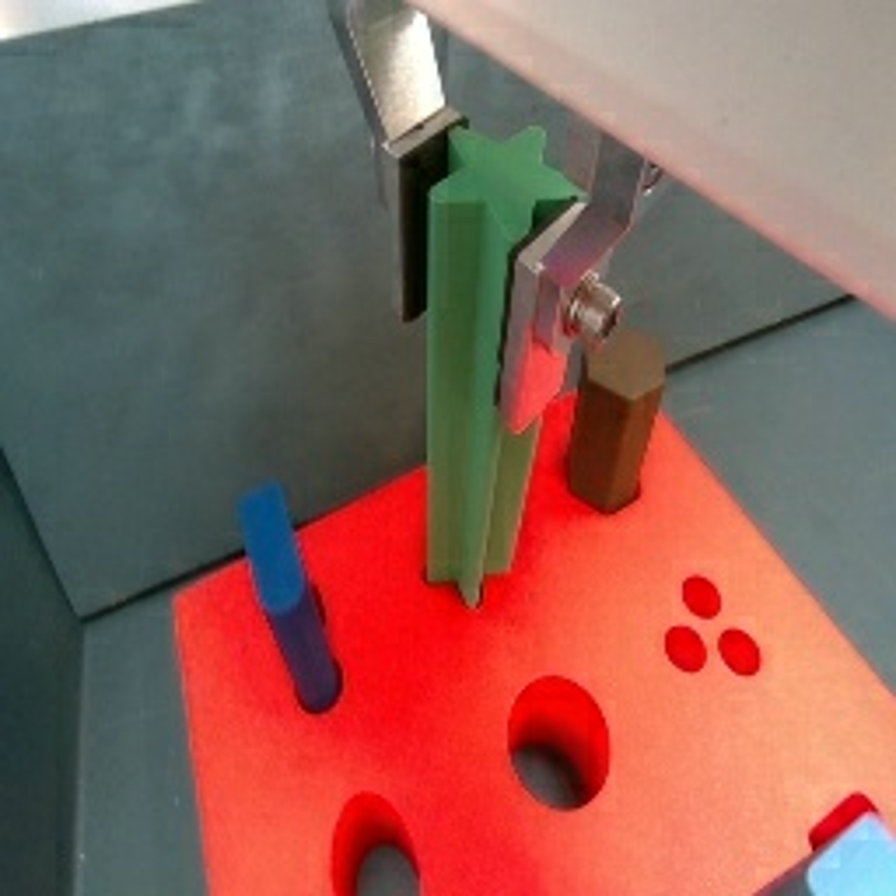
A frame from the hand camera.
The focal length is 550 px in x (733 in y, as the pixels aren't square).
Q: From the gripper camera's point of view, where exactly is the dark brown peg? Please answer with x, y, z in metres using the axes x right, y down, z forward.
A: [0.069, -0.006, 0.213]
